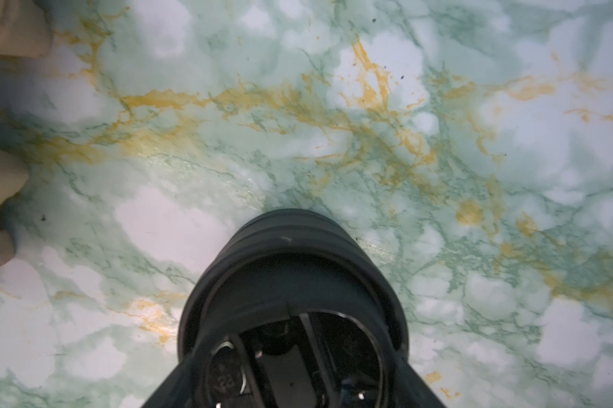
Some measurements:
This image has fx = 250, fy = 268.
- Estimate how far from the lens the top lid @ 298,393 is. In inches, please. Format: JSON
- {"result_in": 3.2}
